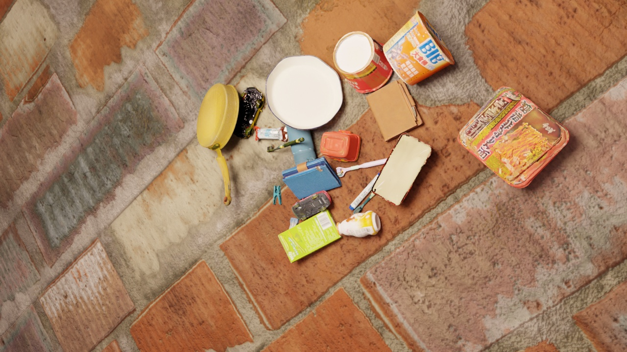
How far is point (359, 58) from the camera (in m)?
1.072
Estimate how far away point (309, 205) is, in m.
1.193
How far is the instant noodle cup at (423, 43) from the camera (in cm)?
106.2
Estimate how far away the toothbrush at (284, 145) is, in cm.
122.5
